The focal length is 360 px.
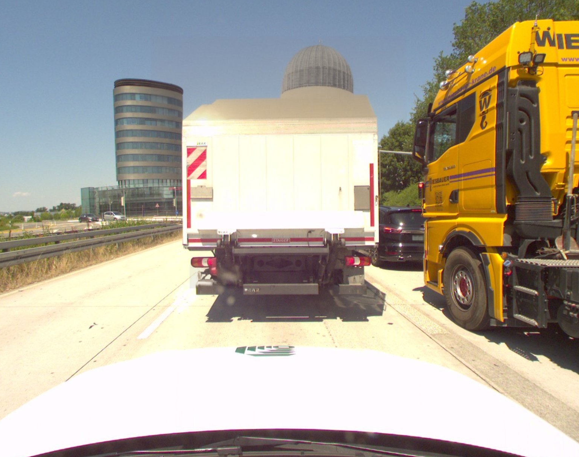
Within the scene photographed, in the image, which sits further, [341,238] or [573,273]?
[341,238]

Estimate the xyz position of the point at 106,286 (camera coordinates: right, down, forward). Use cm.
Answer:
(-385, 118, 733)

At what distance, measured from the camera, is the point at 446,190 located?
534cm

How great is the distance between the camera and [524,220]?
4224 mm

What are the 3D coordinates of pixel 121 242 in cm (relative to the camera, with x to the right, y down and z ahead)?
(-679, 56, 1403)

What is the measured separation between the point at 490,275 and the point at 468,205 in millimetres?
942

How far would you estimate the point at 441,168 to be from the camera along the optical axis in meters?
5.43

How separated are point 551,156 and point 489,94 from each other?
36.8 inches

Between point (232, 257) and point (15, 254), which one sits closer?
point (232, 257)

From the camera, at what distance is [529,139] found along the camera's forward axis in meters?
4.17

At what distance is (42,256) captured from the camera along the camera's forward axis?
8.58 m

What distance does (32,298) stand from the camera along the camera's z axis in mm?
6221

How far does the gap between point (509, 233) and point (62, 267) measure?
9718 mm

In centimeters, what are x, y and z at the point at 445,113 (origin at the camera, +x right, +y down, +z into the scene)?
(225, -167, 546)

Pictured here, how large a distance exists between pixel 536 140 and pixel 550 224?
3.02 feet

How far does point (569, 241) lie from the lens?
425cm

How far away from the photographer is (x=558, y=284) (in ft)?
12.0

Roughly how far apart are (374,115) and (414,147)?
1329 millimetres

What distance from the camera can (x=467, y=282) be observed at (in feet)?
15.8

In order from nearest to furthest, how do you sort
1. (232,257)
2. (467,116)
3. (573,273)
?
(573,273) < (467,116) < (232,257)

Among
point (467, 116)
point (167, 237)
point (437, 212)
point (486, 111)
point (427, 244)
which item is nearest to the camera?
point (486, 111)

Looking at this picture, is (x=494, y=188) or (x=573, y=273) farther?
(x=494, y=188)

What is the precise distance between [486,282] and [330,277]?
1.91 m
